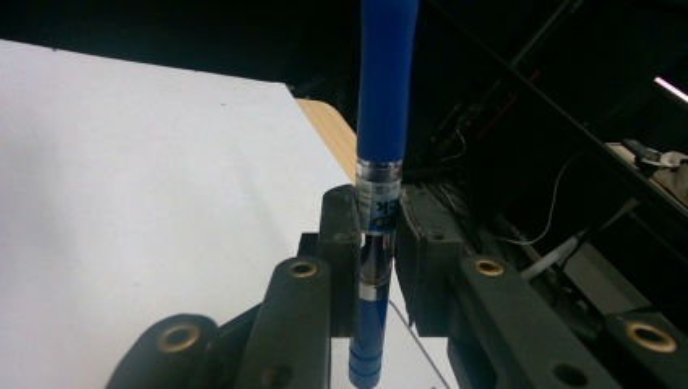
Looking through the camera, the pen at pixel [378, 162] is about 3.4 inches away.
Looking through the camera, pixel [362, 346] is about 4.3 inches away.
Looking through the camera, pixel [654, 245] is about 44.7 inches away.
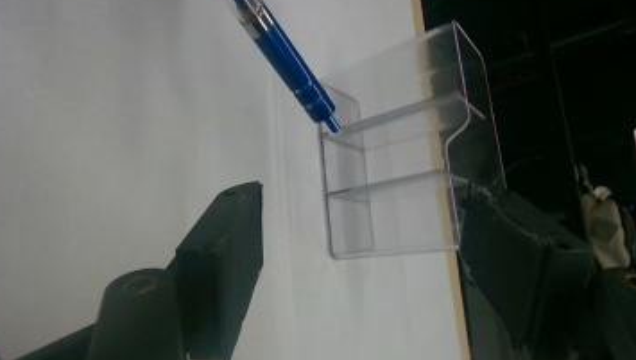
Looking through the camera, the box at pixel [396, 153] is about 9.0 inches away.
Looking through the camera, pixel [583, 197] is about 42.3 inches away.
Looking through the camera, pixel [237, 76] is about 8.5 inches away.
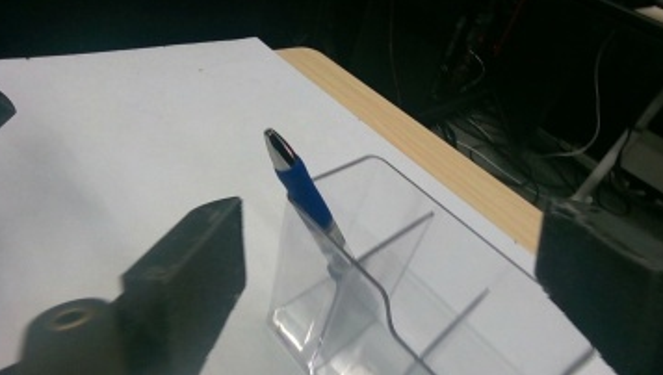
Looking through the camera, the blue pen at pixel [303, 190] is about 6.4 inches away.
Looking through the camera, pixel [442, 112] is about 64.7 inches away.
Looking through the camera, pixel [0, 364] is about 7.7 inches away.
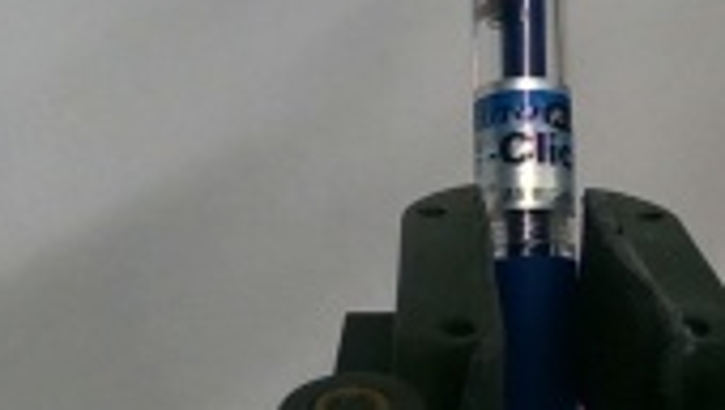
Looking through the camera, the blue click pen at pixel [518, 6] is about 3.8 inches away.
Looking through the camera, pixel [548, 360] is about 3.7 inches away.
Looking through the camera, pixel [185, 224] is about 6.0 inches away.
